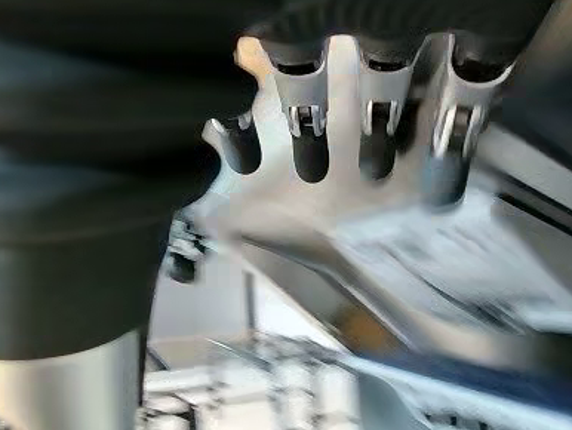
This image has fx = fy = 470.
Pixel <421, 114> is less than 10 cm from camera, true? no
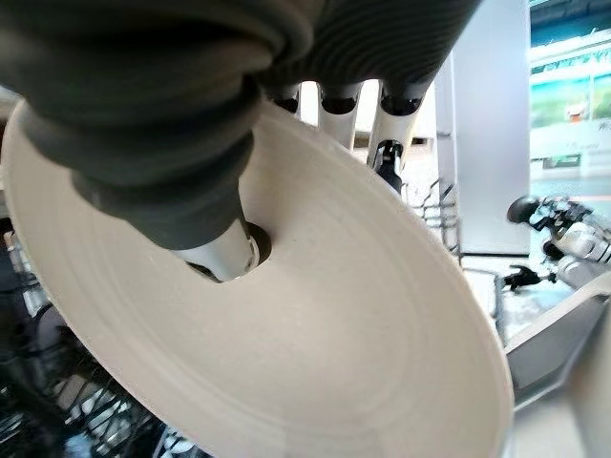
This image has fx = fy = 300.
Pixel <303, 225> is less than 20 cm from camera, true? yes
